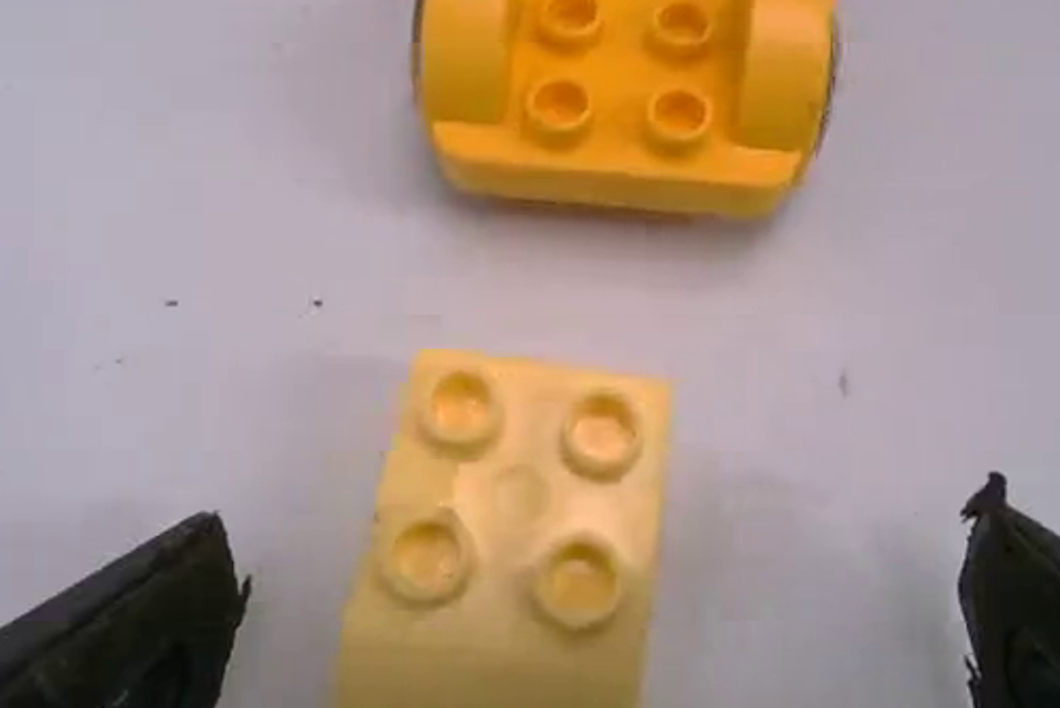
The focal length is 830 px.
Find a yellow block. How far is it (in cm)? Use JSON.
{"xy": [496, 624], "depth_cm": 8.8}
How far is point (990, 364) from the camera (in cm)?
12.4
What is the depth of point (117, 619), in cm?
7.2
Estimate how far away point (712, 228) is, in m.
0.133
